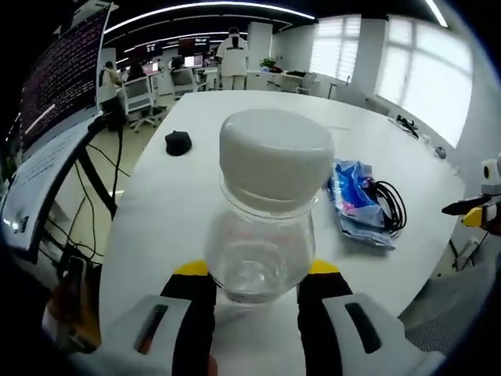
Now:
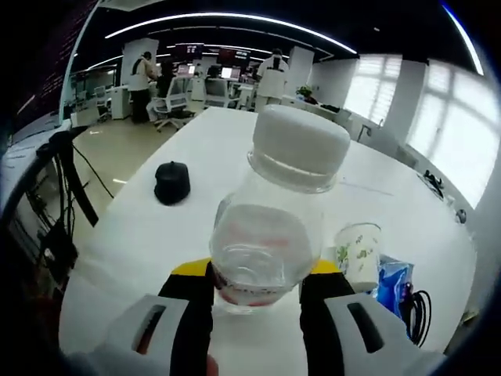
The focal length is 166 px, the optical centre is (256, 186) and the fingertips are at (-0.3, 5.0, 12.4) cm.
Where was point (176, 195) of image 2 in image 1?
[182, 149]
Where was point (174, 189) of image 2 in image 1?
[181, 144]
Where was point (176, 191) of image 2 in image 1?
[182, 145]
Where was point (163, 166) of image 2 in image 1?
[167, 134]
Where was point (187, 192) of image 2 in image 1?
[190, 146]
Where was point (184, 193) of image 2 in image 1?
[188, 147]
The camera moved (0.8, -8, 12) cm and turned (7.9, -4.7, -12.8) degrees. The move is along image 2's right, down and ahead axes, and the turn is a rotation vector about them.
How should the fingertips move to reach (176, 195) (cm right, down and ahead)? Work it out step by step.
Match in image 1: (182, 149)
Lens distortion: too large to triangulate
Depth by eye ≈ 23.6 cm
Right of the camera ≈ -12.3 cm
Down from the camera ≈ 1.4 cm
From the fingertips = (right, down, depth) − fingertips = (-12.3, 1.4, 23.6) − (-0.3, 5.0, 12.4) = (-12.0, -3.6, 11.2) cm
Between the fingers? no
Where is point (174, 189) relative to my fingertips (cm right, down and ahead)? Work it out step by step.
Match in image 1: (181, 144)
Lens distortion: too large to triangulate
Depth by eye ≈ 23.2 cm
Right of the camera ≈ -12.5 cm
Down from the camera ≈ 0.4 cm
From the fingertips = (right, down, depth) − fingertips = (-12.5, 0.4, 23.2) − (-0.3, 5.0, 12.4) = (-12.2, -4.6, 10.8) cm
Between the fingers? no
